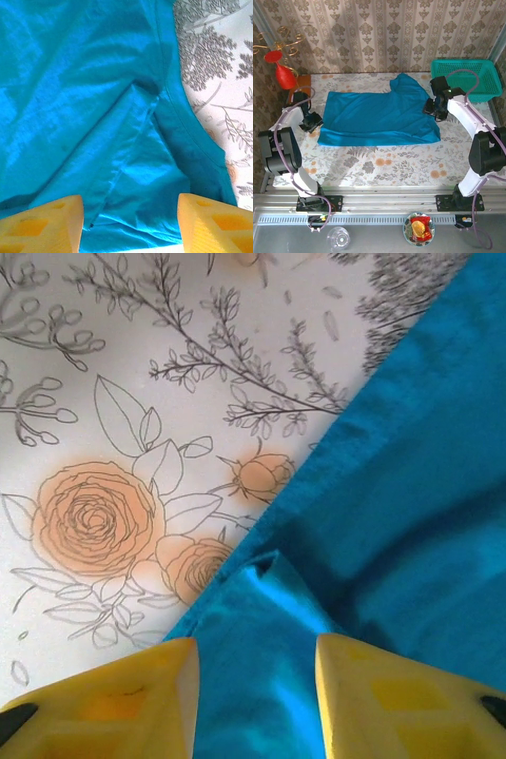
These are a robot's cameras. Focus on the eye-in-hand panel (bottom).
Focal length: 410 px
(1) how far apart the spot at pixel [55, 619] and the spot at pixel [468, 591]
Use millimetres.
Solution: 153 millimetres
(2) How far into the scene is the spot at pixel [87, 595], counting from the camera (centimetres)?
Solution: 14 centimetres
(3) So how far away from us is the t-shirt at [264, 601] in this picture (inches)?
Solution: 6 inches
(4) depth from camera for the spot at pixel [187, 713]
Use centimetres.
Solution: 8 centimetres
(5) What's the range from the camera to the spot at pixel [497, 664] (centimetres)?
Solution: 18 centimetres
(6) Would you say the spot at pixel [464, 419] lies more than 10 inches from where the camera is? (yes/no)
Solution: no
